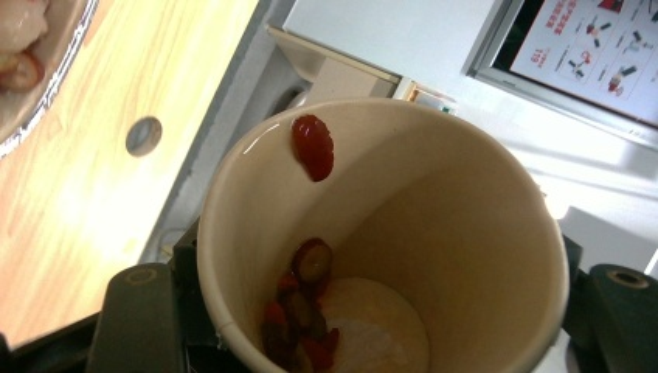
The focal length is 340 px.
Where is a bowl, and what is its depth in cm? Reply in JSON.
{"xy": [425, 212], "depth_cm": 12.1}
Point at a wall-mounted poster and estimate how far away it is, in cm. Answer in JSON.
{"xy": [588, 52], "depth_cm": 124.3}
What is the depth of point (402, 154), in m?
0.111
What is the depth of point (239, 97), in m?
1.618
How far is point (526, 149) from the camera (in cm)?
149.6
